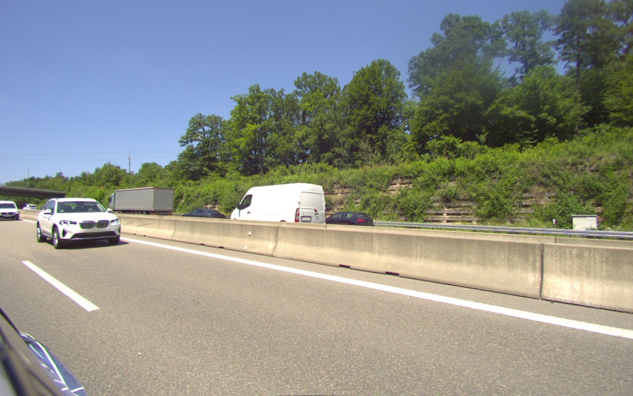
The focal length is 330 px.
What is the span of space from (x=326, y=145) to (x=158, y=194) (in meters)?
32.6

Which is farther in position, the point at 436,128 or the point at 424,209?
the point at 436,128

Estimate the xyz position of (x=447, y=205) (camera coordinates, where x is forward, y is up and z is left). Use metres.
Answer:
(28.41, -0.68, -11.73)

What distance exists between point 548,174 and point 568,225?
4.12m

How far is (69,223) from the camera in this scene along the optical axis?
38.5 ft

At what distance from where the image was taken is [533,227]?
74.2 ft

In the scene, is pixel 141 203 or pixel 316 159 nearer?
pixel 141 203

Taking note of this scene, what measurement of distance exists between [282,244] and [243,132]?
6241 centimetres

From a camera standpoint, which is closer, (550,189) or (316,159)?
(550,189)

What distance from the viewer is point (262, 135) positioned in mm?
71763

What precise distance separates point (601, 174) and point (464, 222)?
9.06 metres

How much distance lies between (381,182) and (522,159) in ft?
40.1

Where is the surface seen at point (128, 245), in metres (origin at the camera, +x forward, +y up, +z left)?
(11.70, -1.69, 6.51)

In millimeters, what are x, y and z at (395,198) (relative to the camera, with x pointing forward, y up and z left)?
(31642, -159, -8072)

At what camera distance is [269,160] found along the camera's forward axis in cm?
6797

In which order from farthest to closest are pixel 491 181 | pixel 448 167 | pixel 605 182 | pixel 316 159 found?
pixel 316 159 > pixel 448 167 > pixel 491 181 > pixel 605 182

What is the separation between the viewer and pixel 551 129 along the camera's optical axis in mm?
40693

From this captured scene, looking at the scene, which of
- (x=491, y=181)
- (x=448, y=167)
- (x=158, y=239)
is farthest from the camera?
(x=448, y=167)

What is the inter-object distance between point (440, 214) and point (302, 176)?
18575mm

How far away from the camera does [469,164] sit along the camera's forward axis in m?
28.1

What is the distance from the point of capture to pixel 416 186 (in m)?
31.0

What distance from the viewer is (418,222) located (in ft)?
96.5

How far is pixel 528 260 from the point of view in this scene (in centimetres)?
509
